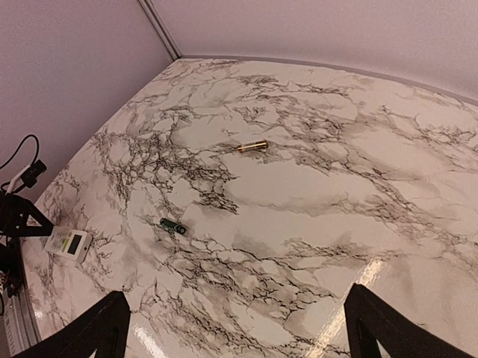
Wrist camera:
[request] Would a rule saying the gripper must be to the right of the white remote control located at (67, 242), in the camera's view, be satisfied?
[reply] Yes.
[request] Suppose a hand passes sideways just in front of the lens, blocking the copper battery located at (261, 145) earlier than the white remote control located at (67, 242). From which side, right or left, did it enter?
[reply] Right.
